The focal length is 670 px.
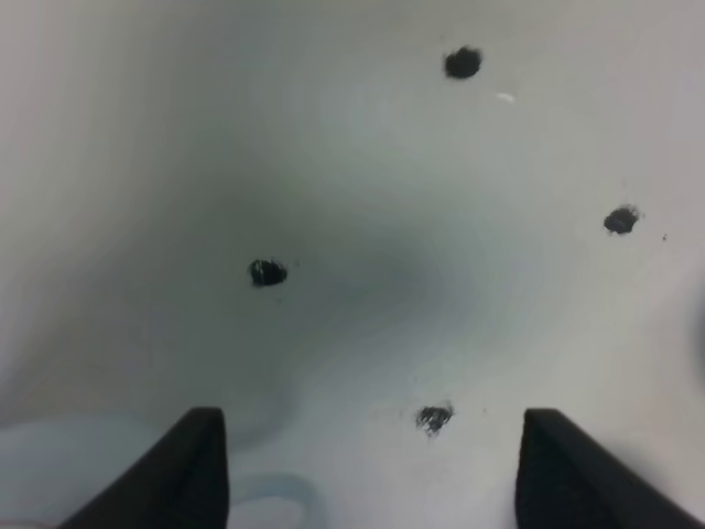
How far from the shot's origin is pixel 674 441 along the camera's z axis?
8.64 inches

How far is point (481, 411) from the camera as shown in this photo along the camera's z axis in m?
0.213

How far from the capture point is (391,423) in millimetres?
211

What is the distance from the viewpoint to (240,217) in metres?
0.202

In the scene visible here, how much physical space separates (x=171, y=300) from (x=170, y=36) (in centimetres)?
7.7

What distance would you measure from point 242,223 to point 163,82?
47 mm

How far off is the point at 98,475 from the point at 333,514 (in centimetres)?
7.3

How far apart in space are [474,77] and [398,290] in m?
0.069

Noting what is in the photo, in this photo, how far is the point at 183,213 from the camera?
0.201 metres

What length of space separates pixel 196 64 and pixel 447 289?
0.101 meters

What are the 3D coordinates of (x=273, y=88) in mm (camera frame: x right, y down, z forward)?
(-24, -52, 200)

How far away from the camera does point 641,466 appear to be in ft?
0.720

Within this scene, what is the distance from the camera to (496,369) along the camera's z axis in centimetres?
21.2

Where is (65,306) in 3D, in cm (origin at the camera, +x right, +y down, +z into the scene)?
(-8.5, 1.3, 20.0)

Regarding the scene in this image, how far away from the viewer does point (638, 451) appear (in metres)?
0.219

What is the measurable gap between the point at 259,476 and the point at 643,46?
17.9cm

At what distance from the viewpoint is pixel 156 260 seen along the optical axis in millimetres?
201

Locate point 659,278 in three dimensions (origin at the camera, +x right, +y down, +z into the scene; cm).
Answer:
(9.7, 0.5, 21.5)
